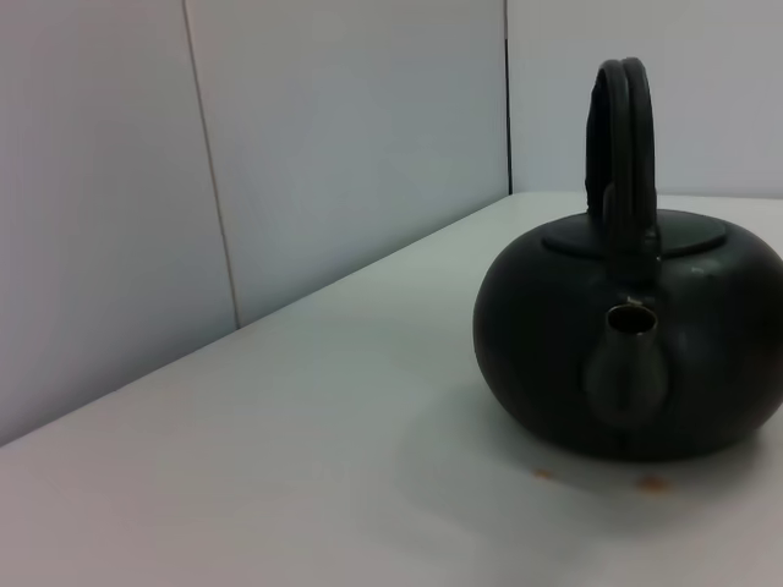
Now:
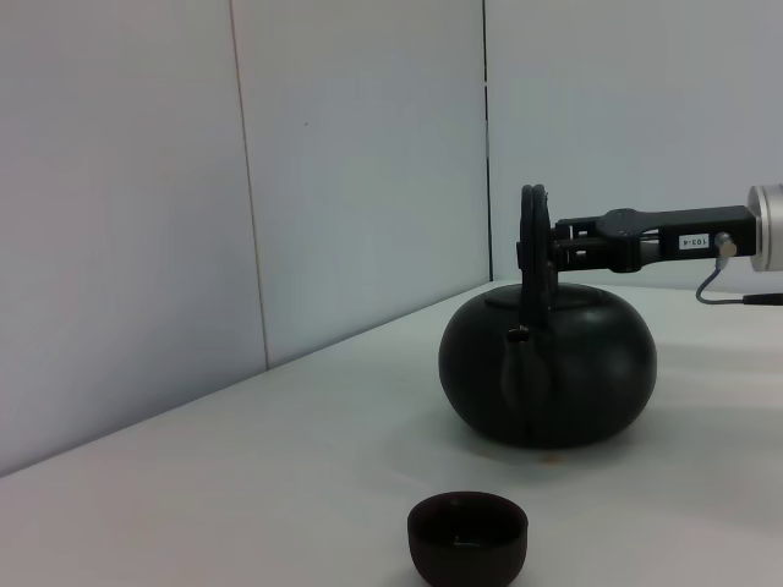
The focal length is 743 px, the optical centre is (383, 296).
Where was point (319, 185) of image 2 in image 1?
[294, 78]
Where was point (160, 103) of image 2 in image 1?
out of view
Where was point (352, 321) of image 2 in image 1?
[346, 255]
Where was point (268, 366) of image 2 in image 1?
[238, 322]
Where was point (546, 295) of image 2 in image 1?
[652, 238]
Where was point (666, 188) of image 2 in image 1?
[735, 70]
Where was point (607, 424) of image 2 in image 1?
[740, 430]
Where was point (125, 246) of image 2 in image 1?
[14, 174]
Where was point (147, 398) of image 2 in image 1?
[70, 381]
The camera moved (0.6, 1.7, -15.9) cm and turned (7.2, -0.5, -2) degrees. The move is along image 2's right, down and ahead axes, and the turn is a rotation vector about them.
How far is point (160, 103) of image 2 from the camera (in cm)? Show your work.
Same point in image 1: out of view, so can't triangulate
Estimated depth ≈ 55.8 cm
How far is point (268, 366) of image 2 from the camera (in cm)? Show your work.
Same point in image 1: (238, 322)
Lens distortion: small
Corrected for the turn = (238, 322) rotated by (-7.2, 0.5, 2) degrees = (241, 411)
Parallax in y = 411 − 366 = 45 px
Pixels from centre = 411 − 296 = 115 px
Depth = (focal length × move down − pixels from centre × move ahead) / parallax = (743 × 1.7 − 115 × (-15.9)) / 45 = (1263.1 − (-1828.5)) / 45 = 3091.6 / 45 = 68.7 cm
